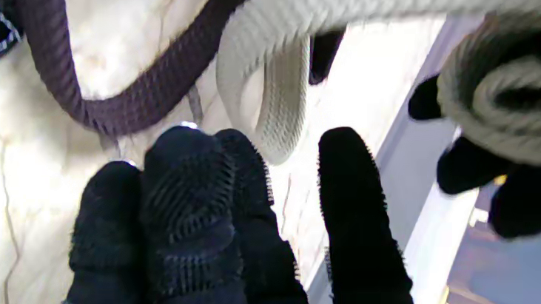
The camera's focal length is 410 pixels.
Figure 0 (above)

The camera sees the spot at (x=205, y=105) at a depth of 23.7 cm.
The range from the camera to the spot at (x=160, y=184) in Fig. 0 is 8.6 cm.
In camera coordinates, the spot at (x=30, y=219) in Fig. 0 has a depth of 16.8 cm.
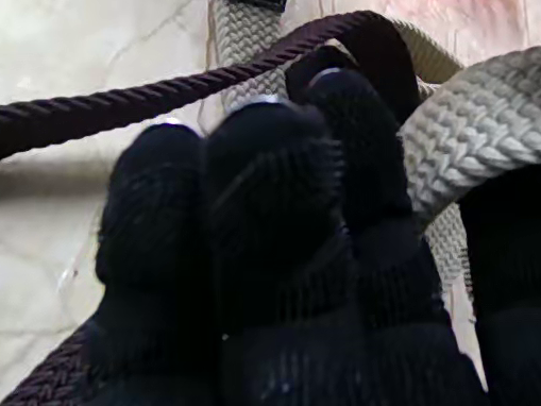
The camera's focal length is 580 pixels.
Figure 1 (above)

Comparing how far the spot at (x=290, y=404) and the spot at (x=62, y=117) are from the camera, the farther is the spot at (x=62, y=117).
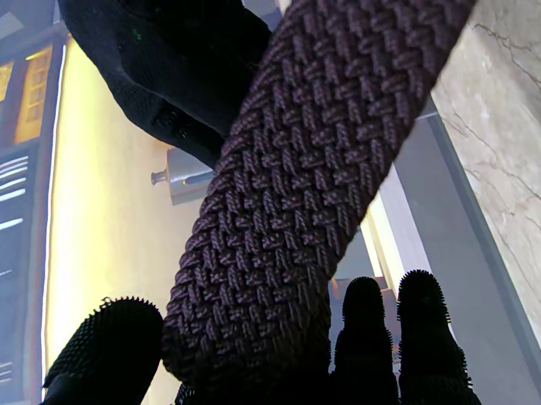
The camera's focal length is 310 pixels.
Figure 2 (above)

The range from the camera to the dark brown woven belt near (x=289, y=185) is 6.6 cm.
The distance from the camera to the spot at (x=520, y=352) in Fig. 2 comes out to 32.4 cm.
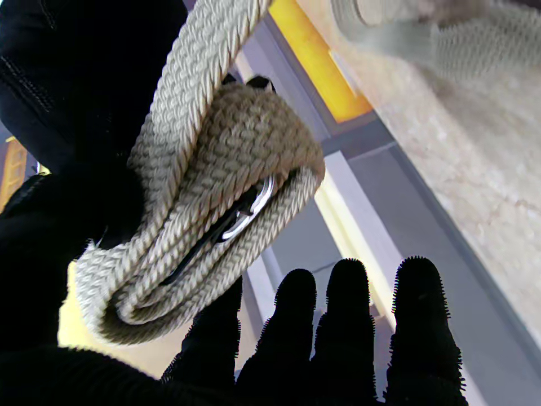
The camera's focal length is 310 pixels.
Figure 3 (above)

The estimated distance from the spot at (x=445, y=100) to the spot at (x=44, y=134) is 33.1 cm.
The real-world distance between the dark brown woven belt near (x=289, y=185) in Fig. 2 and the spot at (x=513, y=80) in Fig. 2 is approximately 27.3 cm.
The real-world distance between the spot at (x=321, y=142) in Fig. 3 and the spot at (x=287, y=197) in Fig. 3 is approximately 41.2 cm.
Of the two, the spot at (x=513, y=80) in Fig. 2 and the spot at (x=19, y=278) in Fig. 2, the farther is the spot at (x=19, y=278) in Fig. 2.
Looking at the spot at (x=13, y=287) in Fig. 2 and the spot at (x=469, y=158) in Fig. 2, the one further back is the spot at (x=13, y=287) in Fig. 2.
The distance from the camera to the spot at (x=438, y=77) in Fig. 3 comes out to 30.1 cm.
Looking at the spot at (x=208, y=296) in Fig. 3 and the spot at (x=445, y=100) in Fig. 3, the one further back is the spot at (x=445, y=100) in Fig. 3.
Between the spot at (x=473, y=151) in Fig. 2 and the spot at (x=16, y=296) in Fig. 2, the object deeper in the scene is the spot at (x=16, y=296) in Fig. 2.
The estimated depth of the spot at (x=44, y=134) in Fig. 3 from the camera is 10.9 cm.
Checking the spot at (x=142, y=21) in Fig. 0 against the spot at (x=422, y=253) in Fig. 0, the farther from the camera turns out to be the spot at (x=422, y=253) in Fig. 0.
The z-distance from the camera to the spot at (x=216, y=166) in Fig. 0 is 8.7 cm.
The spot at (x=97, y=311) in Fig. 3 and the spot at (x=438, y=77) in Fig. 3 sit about 33.5 cm from each other.
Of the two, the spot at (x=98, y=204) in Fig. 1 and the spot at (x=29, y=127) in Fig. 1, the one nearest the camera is the spot at (x=29, y=127) in Fig. 1.
